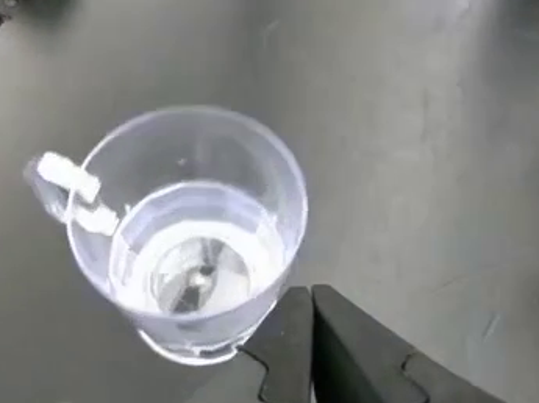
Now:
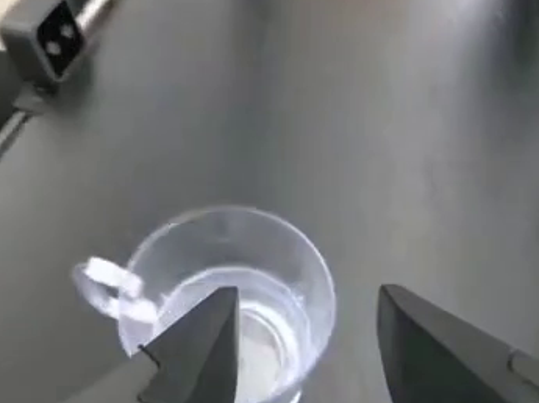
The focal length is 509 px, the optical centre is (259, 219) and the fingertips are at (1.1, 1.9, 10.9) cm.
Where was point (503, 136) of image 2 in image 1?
[508, 76]
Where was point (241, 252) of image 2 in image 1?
[213, 167]
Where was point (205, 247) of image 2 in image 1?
[175, 158]
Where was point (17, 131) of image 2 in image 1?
out of view
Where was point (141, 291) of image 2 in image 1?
[97, 195]
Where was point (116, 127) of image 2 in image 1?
[96, 39]
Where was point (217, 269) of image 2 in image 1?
[188, 184]
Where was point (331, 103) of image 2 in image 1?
[328, 29]
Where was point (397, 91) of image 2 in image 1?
[398, 21]
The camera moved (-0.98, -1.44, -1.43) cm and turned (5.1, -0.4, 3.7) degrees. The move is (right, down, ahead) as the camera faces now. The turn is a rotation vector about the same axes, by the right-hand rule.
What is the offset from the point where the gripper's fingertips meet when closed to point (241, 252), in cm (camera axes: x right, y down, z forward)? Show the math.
Same point in image 1: (213, 167)
Lens distortion: small
Corrected for the turn = (213, 167) rotated by (-5.1, 0.4, -3.7) degrees = (215, 215)
Shift in y = 215 - 252 = -37 px
Pixels from centre = 215 - 219 = -4 px
Depth = (focal length * move down - pixels from centre * move ahead) / shift = (509 * (-1.44) - (-4) * (-1.43)) / (-37) = (-732.96 - 5.72) / (-37) = -738.68 / (-37) = 20.0 cm
Right of the camera = (x - centre x) * depth / focal length = (241 - 259) * 20.0 / 509 = -0.7 cm
Down from the camera = (y - centre y) * depth / focal length = (252 - 219) * 20.0 / 509 = 1.3 cm
Offset = (right, down, depth) - fingertips = (-0.7, 1.3, 20.0) - (1.1, 1.9, 10.9) = (-1.8, -0.6, 9.1) cm
Between the fingers? no
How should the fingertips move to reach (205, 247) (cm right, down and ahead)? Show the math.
Same point in image 1: (175, 158)
Lens distortion: small
Corrected for the turn = (175, 158) rotated by (-5.1, 0.4, -3.7) degrees = (177, 209)
Shift in y = 209 - 247 = -38 px
Pixels from centre = 209 - 219 = -10 px
Depth = (focal length * move down - pixels from centre * move ahead) / shift = (509 * (-1.44) - (-10) * (-1.43)) / (-38) = (-732.96 - 14.3) / (-38) = -747.26 / (-38) = 19.7 cm
Right of the camera = (x - centre x) * depth / focal length = (205 - 259) * 19.7 / 509 = -2.1 cm
Down from the camera = (y - centre y) * depth / focal length = (247 - 219) * 19.7 / 509 = 1.1 cm
Offset = (right, down, depth) - fingertips = (-2.1, 1.1, 19.7) - (1.1, 1.9, 10.9) = (-3.2, -0.8, 8.8) cm
Between the fingers? no
